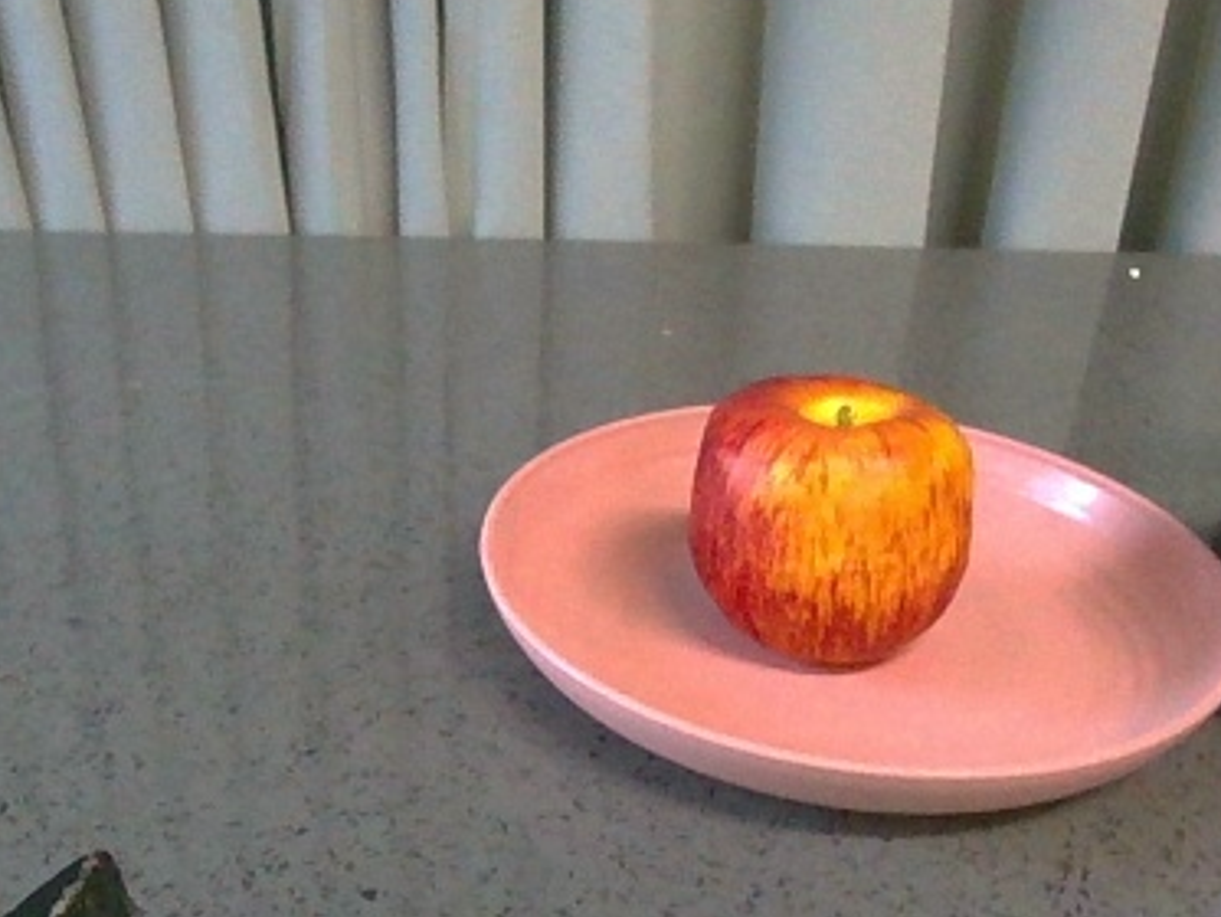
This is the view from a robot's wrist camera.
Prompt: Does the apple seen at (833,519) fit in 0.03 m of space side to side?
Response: No

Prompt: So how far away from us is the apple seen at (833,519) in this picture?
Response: I'd say 299 mm.

